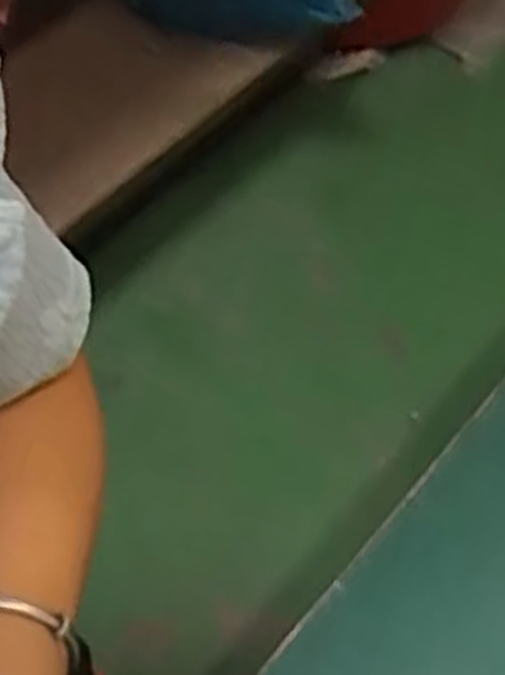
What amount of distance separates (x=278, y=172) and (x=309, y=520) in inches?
19.79

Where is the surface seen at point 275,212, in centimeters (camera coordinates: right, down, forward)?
(3.2, -16.4, 138.7)

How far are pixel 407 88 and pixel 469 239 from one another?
11.24 inches

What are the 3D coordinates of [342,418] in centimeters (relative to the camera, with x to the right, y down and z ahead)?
(11.2, 10.1, 124.5)

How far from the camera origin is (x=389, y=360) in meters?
1.299

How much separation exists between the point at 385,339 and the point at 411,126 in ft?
1.136

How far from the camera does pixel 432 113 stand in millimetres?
1486

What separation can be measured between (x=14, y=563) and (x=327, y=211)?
108.2 centimetres

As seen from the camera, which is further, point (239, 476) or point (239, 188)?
point (239, 188)

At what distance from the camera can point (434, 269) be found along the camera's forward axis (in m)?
1.352

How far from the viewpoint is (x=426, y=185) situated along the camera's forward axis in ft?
4.646

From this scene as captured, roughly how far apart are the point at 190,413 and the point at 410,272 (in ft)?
1.161

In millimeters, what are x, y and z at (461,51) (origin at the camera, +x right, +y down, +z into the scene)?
(307, -413, 1538)

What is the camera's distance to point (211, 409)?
1.255 m

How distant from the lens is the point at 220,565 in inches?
43.59

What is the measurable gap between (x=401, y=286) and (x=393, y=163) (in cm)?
19.5

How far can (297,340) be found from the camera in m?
1.316

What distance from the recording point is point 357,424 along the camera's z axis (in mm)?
1234

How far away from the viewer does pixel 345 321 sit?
1329 millimetres

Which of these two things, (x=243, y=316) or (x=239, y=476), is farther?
(x=243, y=316)
